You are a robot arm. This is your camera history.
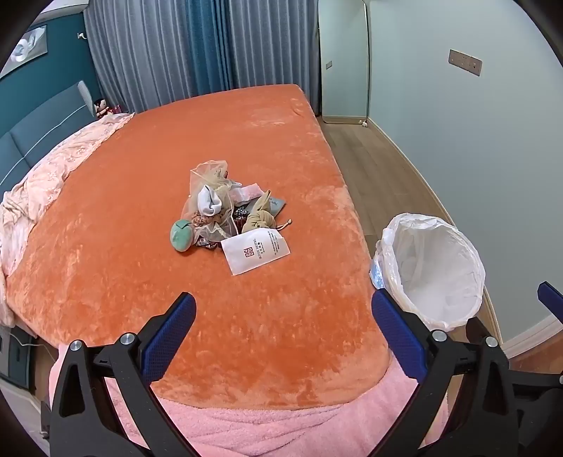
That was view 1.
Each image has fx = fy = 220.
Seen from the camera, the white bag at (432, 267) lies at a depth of 447 millimeters.
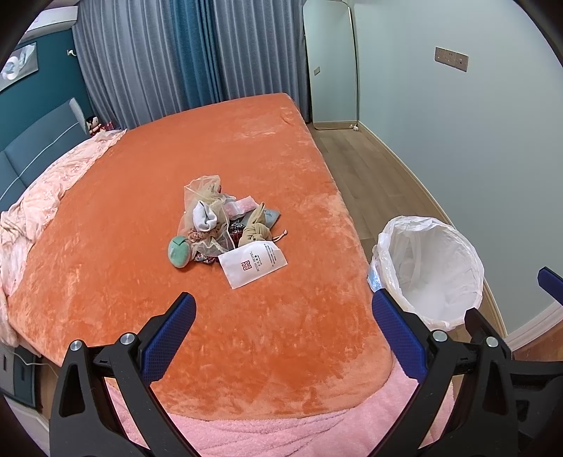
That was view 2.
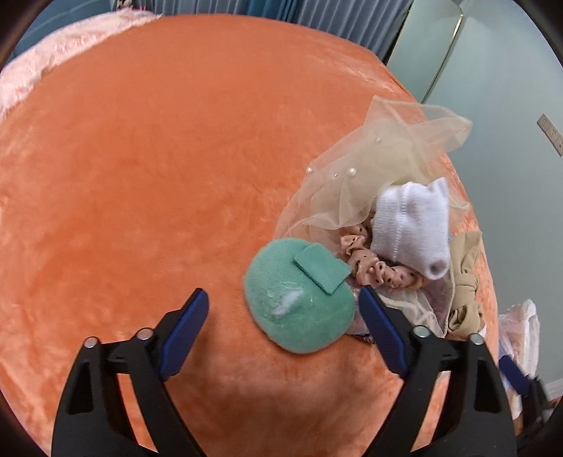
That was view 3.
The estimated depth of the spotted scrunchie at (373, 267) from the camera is 118 millimeters.
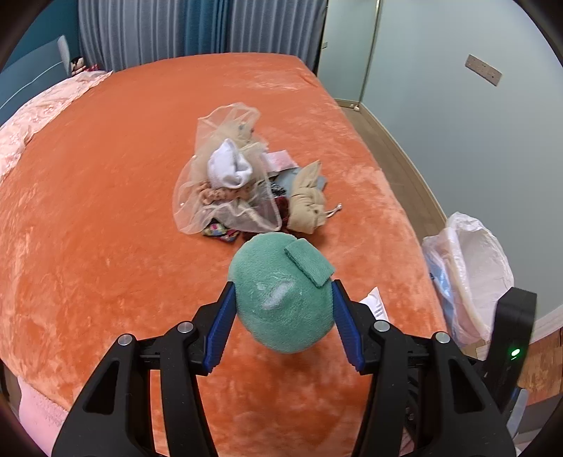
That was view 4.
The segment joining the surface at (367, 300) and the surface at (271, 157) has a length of 255 millimeters.
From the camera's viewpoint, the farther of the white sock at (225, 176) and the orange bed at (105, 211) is the orange bed.
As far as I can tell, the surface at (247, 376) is 179 millimeters from the camera.
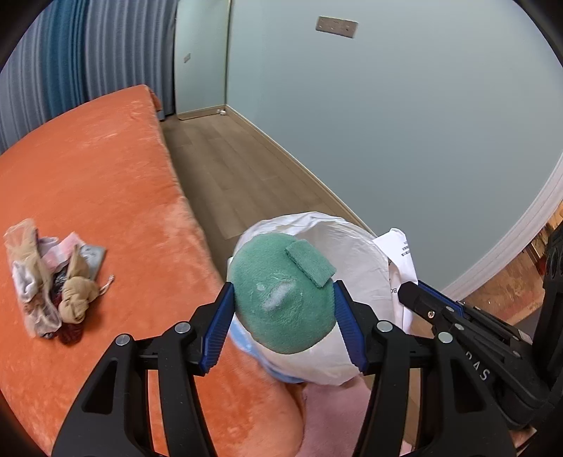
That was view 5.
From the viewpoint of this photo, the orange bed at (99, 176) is 375 millimeters away.
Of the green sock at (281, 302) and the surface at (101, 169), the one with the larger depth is the surface at (101, 169).
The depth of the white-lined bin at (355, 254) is 372 millimeters.
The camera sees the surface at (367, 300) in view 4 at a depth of 239 millimeters.
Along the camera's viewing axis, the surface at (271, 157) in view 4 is 336 millimeters out.
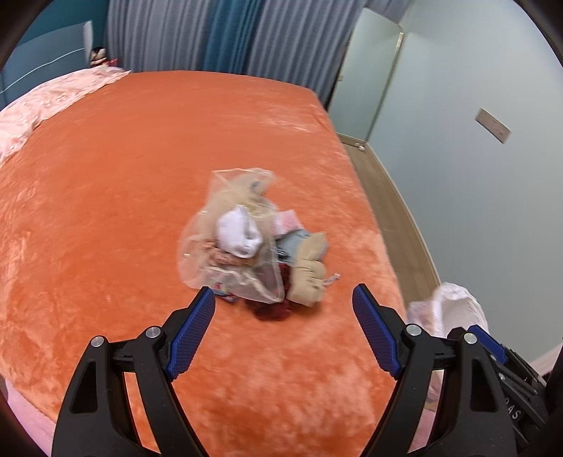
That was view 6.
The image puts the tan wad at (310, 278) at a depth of 277 millimeters.
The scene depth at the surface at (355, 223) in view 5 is 1073 millimeters.
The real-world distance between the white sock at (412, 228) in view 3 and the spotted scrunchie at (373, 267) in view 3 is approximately 32 millimeters.
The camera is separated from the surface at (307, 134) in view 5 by 1156 millimeters.
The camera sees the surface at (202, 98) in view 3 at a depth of 236 millimeters.
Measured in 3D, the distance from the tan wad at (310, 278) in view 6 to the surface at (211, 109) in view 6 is 702 millimeters.
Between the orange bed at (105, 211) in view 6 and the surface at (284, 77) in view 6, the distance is 1857 millimeters.
